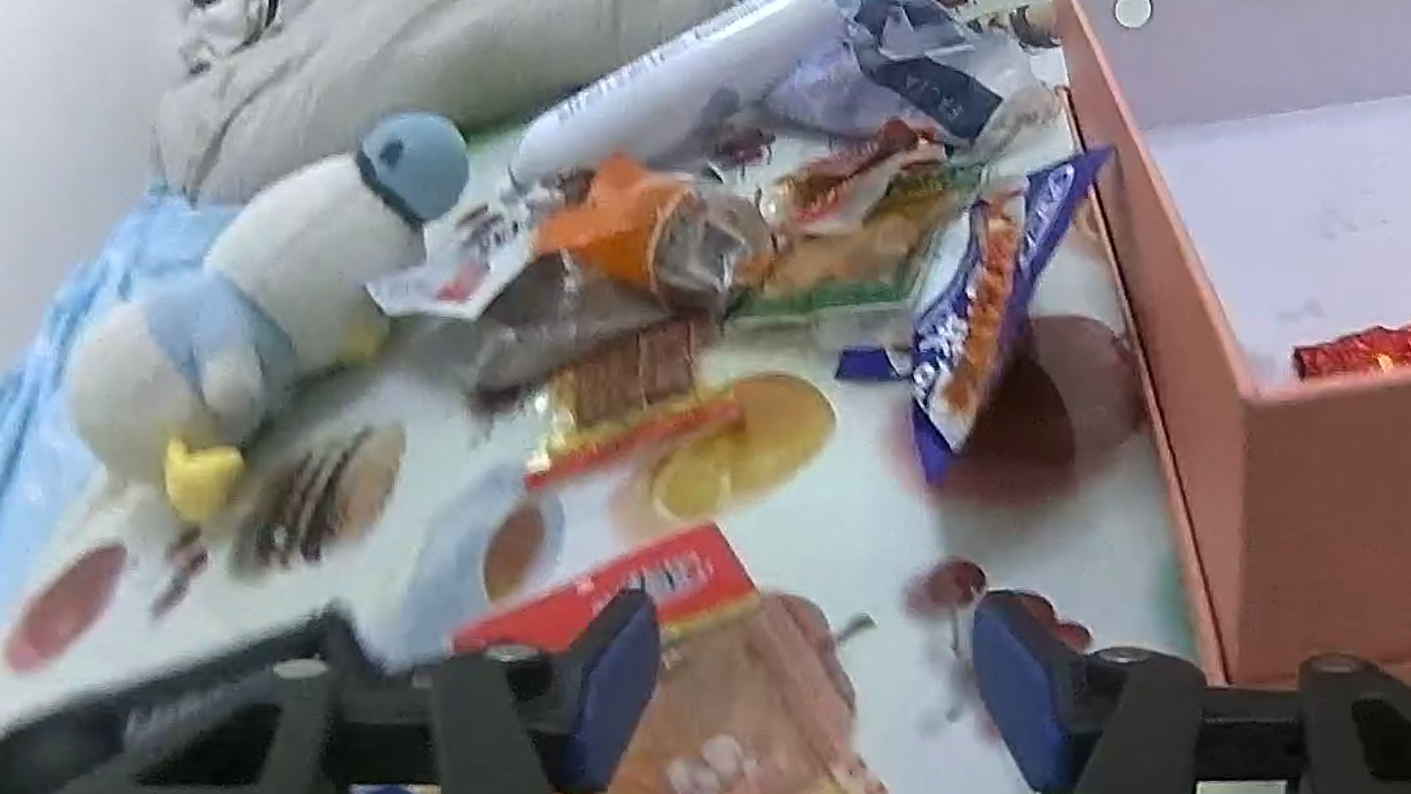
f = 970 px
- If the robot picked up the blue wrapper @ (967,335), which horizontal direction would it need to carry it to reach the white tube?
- Left.
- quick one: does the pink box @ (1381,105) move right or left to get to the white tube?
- Left.
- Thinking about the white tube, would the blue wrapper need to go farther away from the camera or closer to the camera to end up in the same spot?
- Farther.
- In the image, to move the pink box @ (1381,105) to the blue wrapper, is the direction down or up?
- Down.
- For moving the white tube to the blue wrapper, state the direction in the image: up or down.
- Down.
